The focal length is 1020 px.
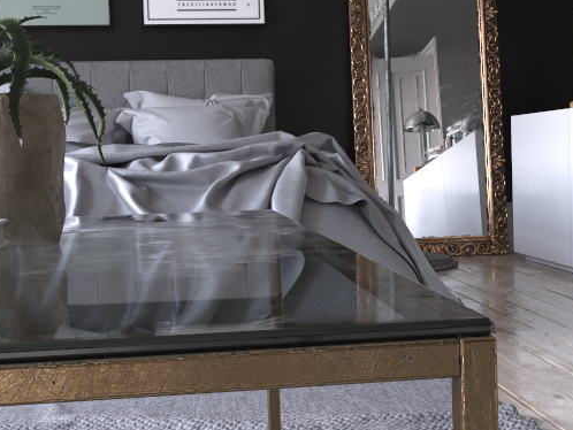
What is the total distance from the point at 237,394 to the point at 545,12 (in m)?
4.68

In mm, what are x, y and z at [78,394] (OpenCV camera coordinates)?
(-121, 105, 603)

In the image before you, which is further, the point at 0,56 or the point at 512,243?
the point at 512,243

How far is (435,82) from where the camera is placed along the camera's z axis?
259 inches

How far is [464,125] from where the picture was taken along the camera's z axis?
6.58m

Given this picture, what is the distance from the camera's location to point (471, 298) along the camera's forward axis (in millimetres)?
4646

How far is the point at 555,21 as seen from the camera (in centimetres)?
676

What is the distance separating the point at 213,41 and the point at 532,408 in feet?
14.2

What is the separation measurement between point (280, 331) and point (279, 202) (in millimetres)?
3168

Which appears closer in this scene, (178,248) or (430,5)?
(178,248)

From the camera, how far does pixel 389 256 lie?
3803 mm

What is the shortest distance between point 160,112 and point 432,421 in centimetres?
373

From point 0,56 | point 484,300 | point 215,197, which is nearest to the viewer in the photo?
point 0,56

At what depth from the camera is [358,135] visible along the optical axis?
21.3ft

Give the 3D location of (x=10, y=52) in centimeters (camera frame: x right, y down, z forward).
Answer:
(-37, -22, 140)

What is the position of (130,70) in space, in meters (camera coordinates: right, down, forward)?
(-0.96, -0.89, 6.32)

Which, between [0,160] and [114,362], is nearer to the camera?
[114,362]

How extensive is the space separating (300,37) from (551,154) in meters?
1.89

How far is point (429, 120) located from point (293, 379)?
6059mm

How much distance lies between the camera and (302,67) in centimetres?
659

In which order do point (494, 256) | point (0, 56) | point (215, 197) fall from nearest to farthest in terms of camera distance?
1. point (0, 56)
2. point (215, 197)
3. point (494, 256)

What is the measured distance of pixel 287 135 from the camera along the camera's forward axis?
4.30m

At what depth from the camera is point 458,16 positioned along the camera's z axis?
6.61 metres
